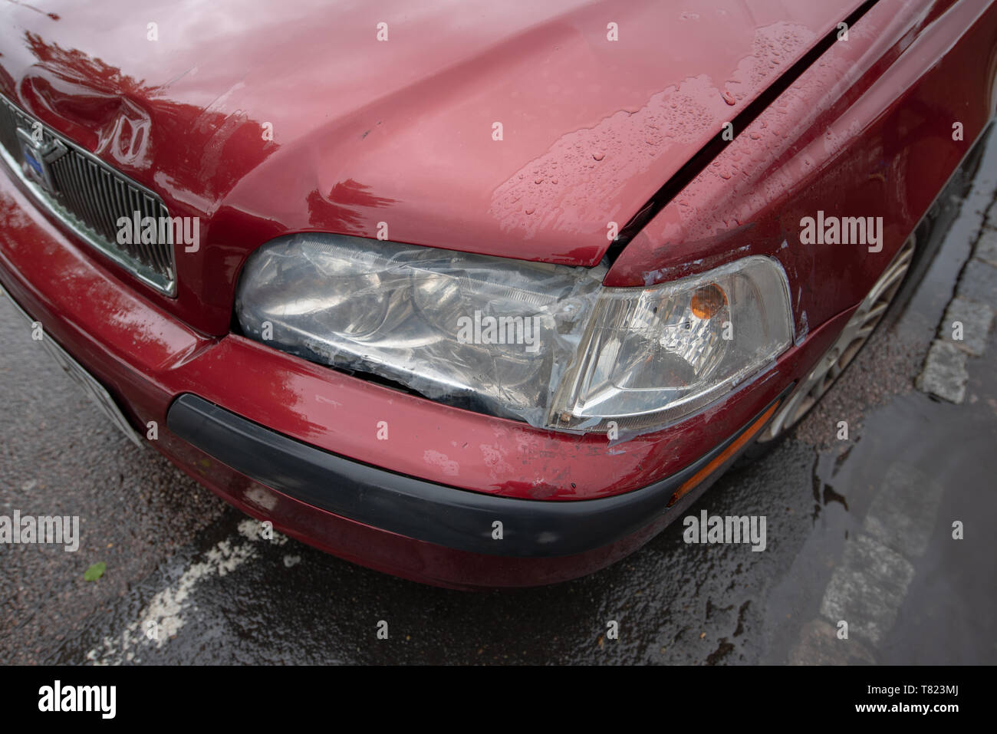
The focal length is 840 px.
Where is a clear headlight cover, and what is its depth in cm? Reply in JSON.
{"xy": [515, 329], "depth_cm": 86.6}
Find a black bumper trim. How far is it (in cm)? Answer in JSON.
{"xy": [421, 498], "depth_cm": 85.3}
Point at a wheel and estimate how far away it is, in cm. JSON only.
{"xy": [838, 352], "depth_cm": 136.3}
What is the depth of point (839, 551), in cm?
133.8
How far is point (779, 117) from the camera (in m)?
0.910
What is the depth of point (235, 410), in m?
0.899
